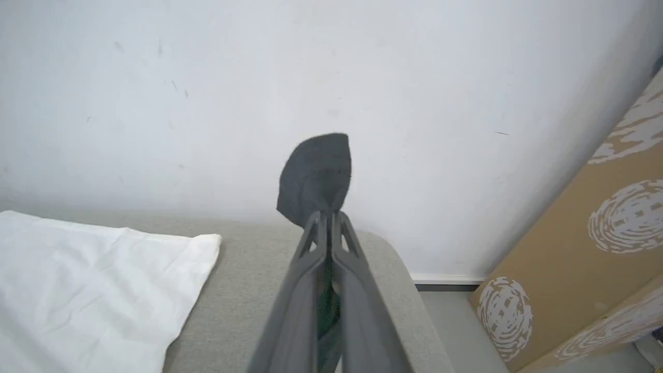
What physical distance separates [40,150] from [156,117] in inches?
9.88

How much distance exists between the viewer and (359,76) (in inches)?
17.96

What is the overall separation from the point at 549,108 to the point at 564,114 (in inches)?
1.92

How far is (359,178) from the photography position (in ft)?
1.917

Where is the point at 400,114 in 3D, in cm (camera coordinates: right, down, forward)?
(14.2, -14.1, 50.6)

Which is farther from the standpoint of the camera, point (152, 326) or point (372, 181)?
point (372, 181)

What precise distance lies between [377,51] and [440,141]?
0.237 metres

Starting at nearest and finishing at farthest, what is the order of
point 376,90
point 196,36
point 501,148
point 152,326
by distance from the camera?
point 152,326, point 196,36, point 376,90, point 501,148

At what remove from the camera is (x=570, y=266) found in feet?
1.863

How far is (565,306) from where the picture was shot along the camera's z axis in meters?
0.568

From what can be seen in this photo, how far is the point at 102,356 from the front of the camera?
25.0 cm

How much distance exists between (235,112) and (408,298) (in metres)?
0.446

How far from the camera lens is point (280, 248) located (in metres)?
0.441

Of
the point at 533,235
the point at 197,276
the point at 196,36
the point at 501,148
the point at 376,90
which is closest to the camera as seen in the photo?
the point at 197,276

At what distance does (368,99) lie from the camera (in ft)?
1.580

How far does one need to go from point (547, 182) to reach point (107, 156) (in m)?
1.021

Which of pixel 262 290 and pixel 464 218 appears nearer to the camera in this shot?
pixel 262 290

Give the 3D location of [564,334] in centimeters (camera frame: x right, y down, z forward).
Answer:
(54.9, 34.8, 56.5)

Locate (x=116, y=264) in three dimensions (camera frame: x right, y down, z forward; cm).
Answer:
(-29.0, 10.8, 34.1)

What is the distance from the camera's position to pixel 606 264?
499mm

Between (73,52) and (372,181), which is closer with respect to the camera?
(73,52)

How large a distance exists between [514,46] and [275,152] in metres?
0.489

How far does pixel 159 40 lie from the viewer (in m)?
0.389
